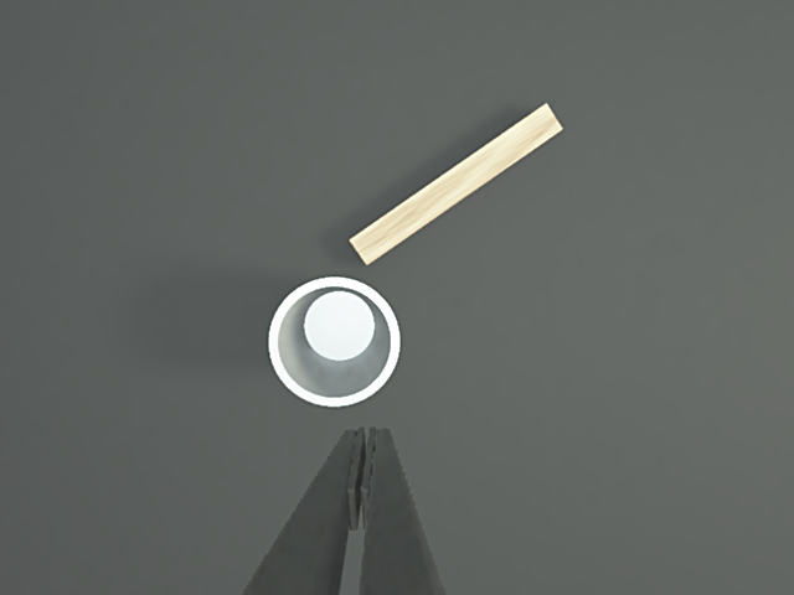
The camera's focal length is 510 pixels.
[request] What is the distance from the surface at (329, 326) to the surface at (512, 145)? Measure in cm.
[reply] 12.9
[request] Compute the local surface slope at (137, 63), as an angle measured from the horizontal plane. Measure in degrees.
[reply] 0
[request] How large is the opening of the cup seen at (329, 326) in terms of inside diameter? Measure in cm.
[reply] 4.6
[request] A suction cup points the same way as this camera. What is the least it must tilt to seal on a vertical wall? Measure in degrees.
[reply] 84
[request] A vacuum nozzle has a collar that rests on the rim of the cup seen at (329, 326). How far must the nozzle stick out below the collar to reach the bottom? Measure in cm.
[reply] 5.5
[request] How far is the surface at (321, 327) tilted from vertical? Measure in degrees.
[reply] 90
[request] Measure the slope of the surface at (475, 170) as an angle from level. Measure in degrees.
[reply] 0
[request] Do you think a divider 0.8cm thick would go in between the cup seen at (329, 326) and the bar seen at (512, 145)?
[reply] yes
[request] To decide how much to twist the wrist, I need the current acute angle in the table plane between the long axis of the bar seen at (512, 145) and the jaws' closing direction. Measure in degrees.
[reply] 32
